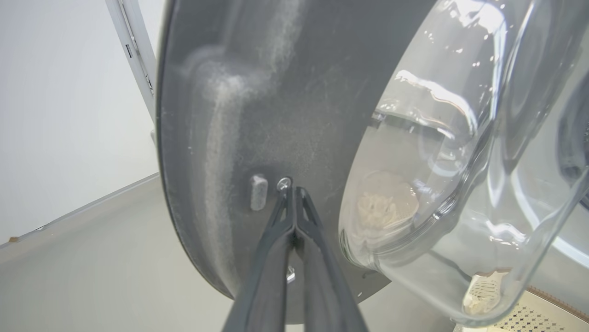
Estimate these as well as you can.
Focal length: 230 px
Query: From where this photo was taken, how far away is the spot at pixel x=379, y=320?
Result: 493 millimetres
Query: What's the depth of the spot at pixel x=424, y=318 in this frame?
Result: 490 millimetres
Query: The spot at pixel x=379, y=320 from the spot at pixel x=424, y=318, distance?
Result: 100 millimetres
